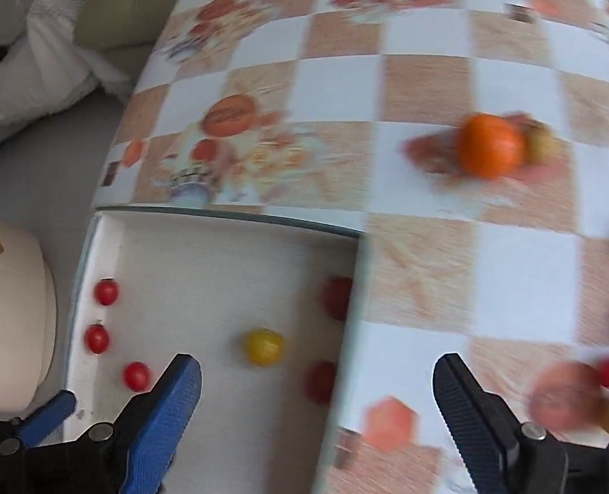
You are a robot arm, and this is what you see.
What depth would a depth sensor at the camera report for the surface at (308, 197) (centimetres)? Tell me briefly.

Around 22 cm.

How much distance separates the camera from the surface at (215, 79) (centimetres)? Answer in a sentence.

It's roughly 28 cm from the lens.

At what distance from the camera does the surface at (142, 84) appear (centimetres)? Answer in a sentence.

The surface at (142, 84) sits about 33 cm away.

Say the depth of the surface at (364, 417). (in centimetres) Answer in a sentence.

The depth is 18 cm.

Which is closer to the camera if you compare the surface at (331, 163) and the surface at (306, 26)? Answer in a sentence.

I'd say the surface at (331, 163).

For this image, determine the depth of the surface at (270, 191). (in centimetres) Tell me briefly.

About 23 cm.

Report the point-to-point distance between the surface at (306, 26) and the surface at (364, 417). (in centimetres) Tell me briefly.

Close to 30 cm.

